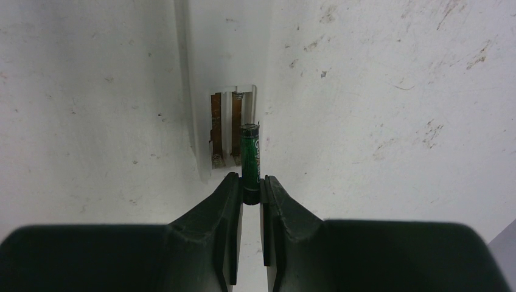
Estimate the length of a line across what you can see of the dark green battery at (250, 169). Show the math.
Real span ≈ 4.3 cm
Opposite edges: (249, 123), (252, 205)
Apparent span = √((252 - 249)² + (205 - 123)²) = 82 px
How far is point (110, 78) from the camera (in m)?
0.12
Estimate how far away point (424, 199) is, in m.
0.30
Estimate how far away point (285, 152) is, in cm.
18.7
